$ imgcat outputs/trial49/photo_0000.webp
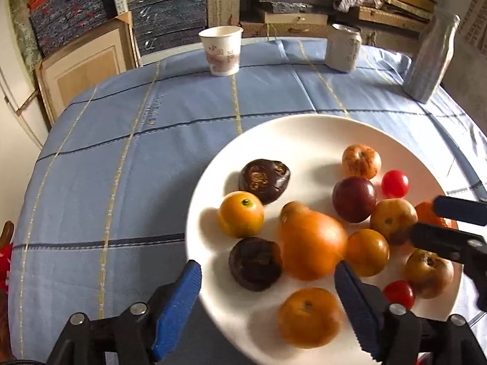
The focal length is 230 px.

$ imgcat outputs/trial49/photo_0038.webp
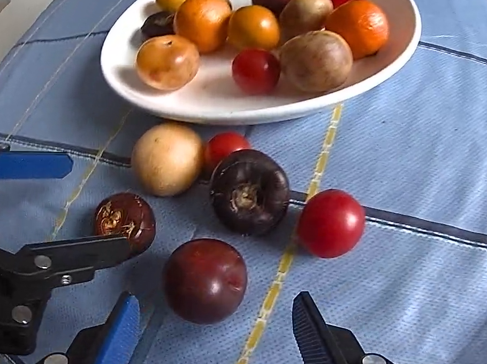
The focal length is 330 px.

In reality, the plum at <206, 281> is 3.8 centimetres wide.
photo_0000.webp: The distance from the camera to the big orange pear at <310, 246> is 14.8 centimetres.
